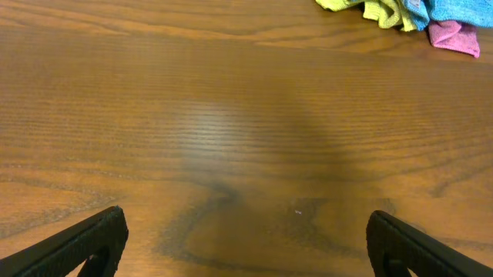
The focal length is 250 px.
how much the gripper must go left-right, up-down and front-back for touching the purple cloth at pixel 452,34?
Right by 263 mm, then up by 60 mm, then forward by 271 mm
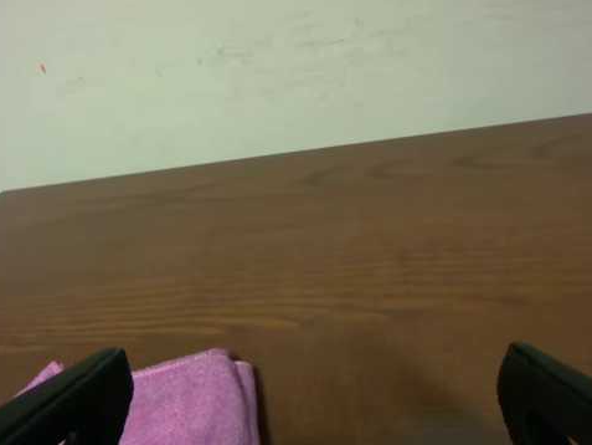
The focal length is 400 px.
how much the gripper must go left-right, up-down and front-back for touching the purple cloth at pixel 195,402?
Left by 67 mm, then down by 131 mm, then forward by 98 mm
